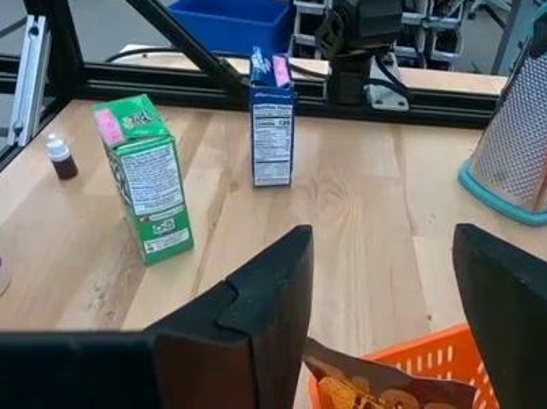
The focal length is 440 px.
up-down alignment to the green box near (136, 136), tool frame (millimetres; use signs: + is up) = -35
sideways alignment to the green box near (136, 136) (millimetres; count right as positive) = -157
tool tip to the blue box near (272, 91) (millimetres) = 312
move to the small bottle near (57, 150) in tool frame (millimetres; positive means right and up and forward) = (-287, -79, 310)
